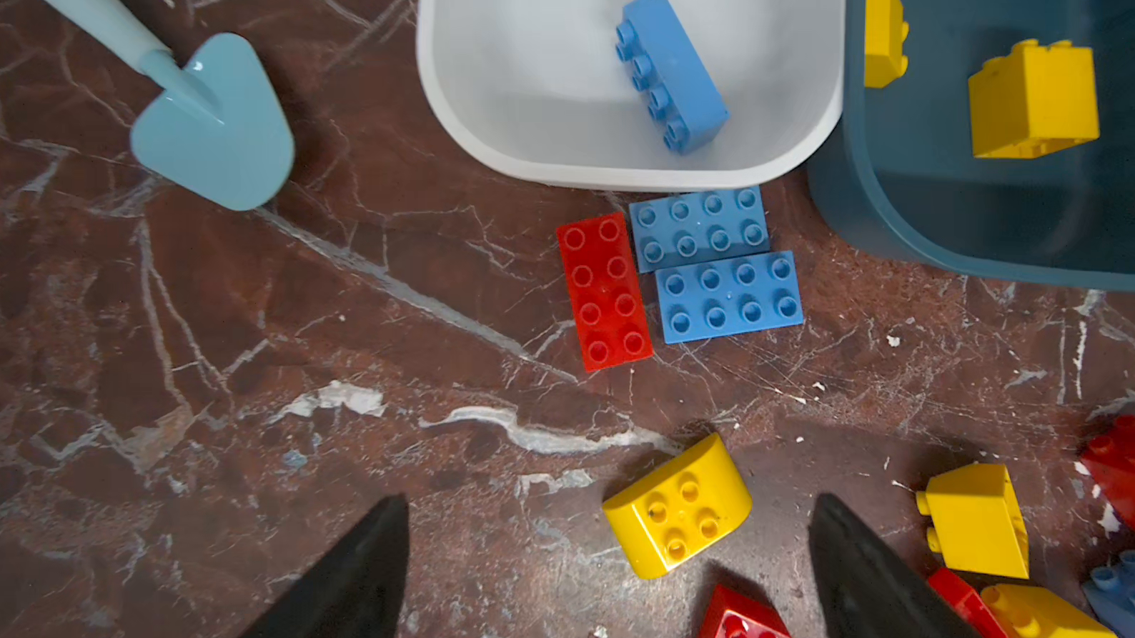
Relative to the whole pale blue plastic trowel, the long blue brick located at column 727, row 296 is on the right in the image.
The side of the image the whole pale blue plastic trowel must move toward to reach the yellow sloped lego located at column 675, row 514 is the right.
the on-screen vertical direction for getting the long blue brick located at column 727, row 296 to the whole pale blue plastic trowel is up
